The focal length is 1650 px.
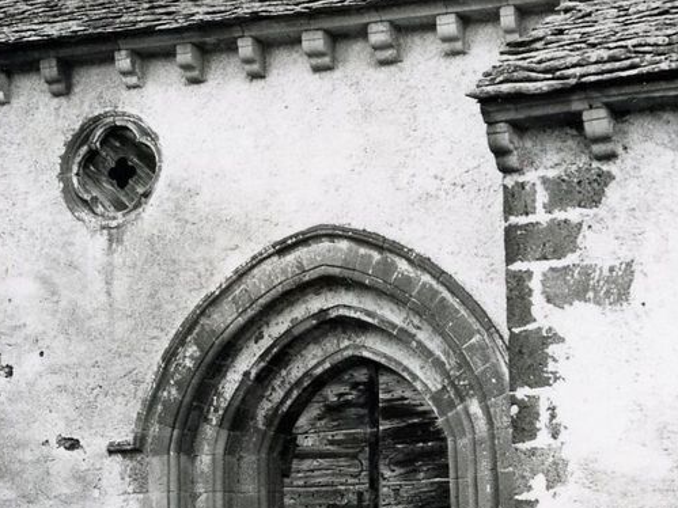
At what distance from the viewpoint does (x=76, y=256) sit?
12879mm

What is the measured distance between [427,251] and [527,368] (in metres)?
2.44

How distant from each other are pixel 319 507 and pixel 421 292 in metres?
1.92

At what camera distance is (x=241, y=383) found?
12425mm

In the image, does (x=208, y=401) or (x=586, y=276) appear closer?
(x=586, y=276)

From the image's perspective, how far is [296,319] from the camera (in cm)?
1234

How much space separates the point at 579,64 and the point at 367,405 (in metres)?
3.83

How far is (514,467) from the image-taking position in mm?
10247

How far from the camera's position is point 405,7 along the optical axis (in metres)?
12.0

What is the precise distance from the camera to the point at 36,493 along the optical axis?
12.6m

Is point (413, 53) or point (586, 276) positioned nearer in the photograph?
point (586, 276)

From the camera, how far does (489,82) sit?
9.72 meters

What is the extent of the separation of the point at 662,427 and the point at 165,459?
4.45 m

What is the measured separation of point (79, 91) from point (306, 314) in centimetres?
260

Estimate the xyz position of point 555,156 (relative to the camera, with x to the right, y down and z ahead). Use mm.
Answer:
(1268, -572, 9642)

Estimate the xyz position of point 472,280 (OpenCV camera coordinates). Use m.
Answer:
(0.94, 0.19, 11.59)

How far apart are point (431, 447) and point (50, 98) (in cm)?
409

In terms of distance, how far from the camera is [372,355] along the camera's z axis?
40.5ft

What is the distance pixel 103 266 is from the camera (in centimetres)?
1277

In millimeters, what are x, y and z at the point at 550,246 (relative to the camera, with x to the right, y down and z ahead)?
(1232, -44, 9545)
